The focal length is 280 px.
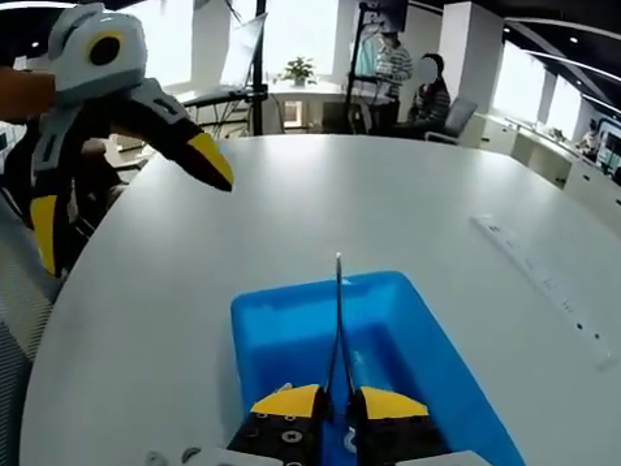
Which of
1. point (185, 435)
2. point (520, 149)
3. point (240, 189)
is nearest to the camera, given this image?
point (185, 435)

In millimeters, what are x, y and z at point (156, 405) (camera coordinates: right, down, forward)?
(-113, 115, 143)

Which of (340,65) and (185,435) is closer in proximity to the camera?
(185,435)

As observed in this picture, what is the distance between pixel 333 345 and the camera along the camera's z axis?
0.188 m

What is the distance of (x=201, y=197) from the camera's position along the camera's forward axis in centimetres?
39.4

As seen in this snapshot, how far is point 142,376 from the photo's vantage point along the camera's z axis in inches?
6.28

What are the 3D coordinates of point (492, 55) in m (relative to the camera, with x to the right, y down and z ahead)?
(2.450, -2.677, 2.678)

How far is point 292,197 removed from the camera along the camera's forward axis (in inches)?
15.48

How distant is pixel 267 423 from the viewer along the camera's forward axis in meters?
0.071

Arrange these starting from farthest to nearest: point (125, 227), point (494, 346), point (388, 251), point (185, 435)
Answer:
point (125, 227), point (388, 251), point (494, 346), point (185, 435)

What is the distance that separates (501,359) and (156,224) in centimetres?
41.9

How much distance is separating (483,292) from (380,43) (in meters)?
1.840

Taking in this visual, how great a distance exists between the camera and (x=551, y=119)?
11.264 feet

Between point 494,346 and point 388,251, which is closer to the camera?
point 494,346

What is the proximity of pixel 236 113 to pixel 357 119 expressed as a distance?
2024 millimetres

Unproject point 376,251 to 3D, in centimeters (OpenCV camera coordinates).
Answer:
(7.2, 2.0, 29.4)

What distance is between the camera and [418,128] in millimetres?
1837

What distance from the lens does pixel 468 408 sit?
0.367 ft

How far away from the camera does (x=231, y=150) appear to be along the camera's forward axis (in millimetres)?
584

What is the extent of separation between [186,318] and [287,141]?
528 millimetres

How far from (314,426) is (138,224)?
0.365 meters

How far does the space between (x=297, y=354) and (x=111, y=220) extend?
0.355 metres

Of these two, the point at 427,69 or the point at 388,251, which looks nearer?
the point at 388,251
